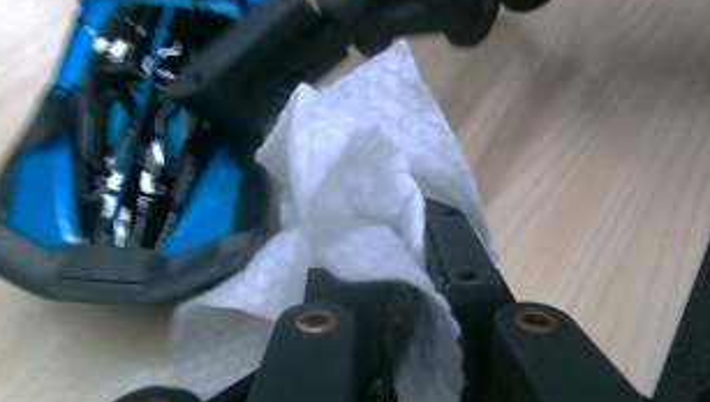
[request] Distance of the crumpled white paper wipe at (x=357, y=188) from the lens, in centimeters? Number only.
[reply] 8
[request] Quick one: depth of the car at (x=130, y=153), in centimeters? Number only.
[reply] 13
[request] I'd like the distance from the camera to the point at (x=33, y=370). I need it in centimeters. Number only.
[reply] 12
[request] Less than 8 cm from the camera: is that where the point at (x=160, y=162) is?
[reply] No
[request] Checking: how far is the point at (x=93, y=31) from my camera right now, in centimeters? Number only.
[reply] 15
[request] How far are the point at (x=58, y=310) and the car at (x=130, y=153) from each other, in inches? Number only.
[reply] 2
